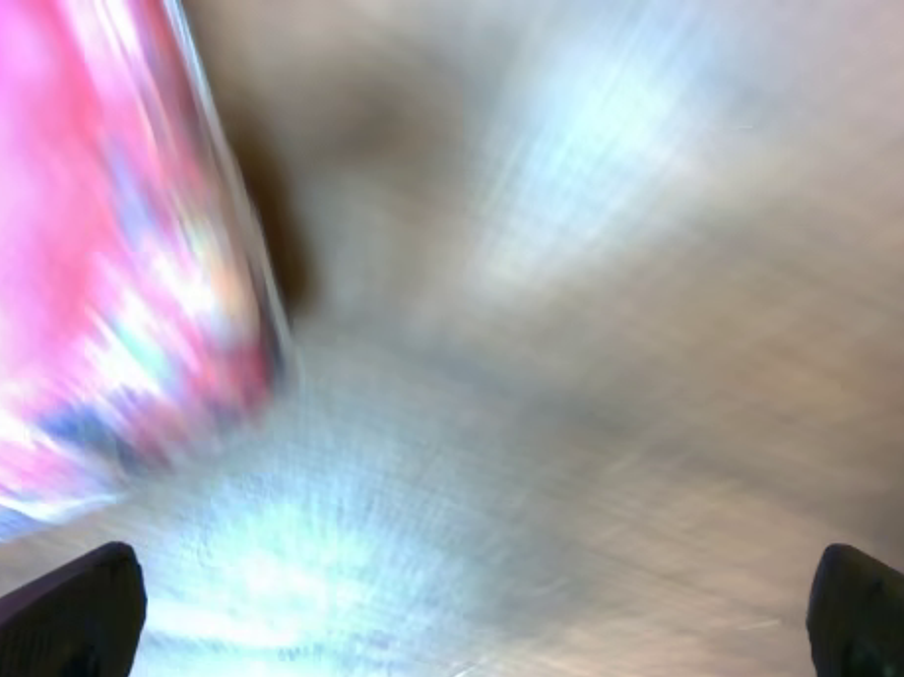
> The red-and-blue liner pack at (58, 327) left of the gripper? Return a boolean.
true
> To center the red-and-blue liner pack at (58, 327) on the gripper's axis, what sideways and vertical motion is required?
6.1 centimeters left; 3.3 centimeters up
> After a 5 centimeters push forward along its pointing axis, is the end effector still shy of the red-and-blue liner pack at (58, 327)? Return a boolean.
false
